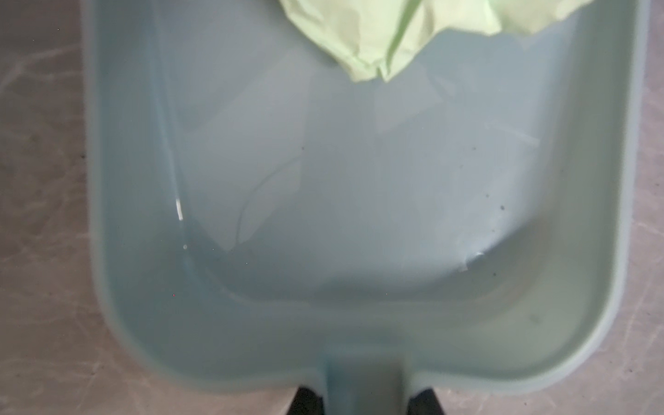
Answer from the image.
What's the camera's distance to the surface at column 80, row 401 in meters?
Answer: 0.127 m
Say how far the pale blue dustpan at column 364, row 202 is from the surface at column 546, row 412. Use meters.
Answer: 0.112 m
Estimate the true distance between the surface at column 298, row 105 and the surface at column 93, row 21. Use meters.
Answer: 0.054 m
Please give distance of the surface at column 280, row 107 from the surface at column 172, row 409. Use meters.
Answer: 0.112 m
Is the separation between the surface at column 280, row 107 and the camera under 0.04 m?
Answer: no
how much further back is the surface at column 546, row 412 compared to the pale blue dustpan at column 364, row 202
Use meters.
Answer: 0.026 m
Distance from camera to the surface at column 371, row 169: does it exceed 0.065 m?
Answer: yes
